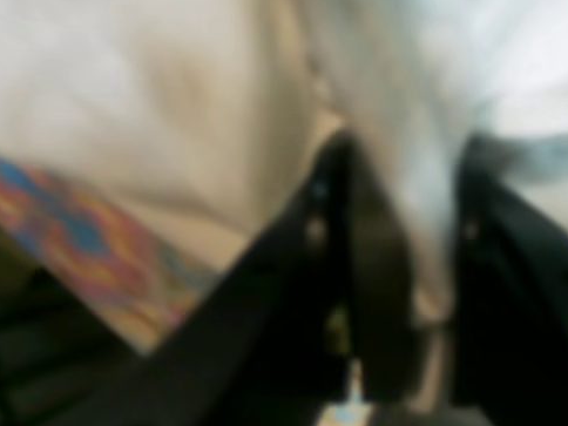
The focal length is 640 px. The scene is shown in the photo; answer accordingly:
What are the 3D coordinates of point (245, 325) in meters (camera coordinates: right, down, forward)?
(-0.004, 0.013, 0.077)

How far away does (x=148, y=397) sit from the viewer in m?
0.07

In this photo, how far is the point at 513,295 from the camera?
0.264 feet

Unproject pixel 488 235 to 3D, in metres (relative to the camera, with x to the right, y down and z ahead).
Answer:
(0.030, 0.003, 0.090)

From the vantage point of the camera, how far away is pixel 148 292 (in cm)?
25.1

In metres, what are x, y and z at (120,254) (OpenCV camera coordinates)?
(-0.058, 0.015, 0.252)

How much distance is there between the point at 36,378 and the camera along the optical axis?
29.7 cm

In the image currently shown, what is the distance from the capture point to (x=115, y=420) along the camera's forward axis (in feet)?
0.21

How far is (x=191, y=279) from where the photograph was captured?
0.24 m

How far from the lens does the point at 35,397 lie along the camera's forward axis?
0.29 m

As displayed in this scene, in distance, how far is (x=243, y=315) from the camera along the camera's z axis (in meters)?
0.08

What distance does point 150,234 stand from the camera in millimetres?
243
